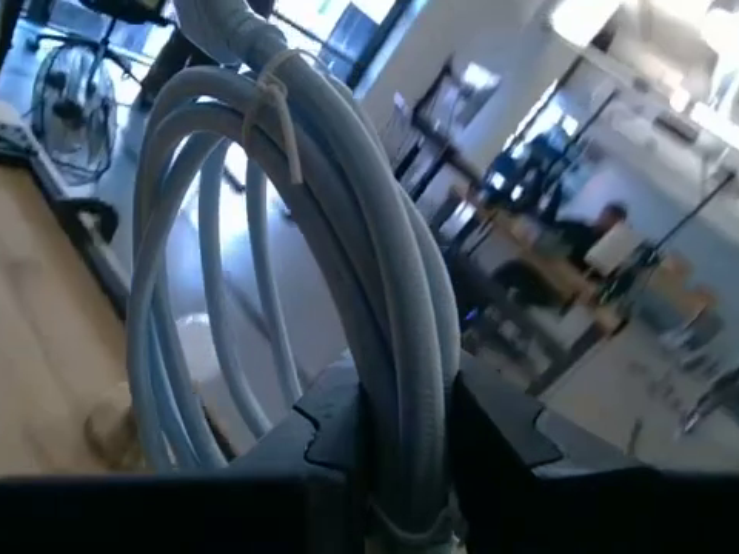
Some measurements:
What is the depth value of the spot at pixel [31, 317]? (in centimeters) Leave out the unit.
50.9

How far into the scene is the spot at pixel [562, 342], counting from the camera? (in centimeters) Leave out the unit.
291.1

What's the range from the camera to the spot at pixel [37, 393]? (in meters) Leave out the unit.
0.452

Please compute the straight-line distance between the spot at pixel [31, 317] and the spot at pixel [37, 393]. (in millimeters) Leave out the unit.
97

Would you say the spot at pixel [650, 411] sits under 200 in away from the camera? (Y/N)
Y.

